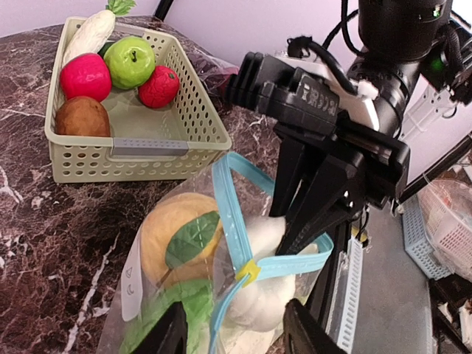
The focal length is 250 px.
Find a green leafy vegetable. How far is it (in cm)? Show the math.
Location: (192, 237)
Edge pixels: (165, 261), (219, 216)
Span in the image = √((219 − 165)² + (261 − 216)²) = 70 px
Physical span ≈ 4.3 cm
Depth = focal length × physical span / span in the image = 250 × 4.3 / 70 = 15.4 cm
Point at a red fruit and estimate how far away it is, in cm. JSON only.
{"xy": [159, 90], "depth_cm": 35.8}
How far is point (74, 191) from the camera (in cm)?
24.5
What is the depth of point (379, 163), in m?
0.138
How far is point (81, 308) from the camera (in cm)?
18.2
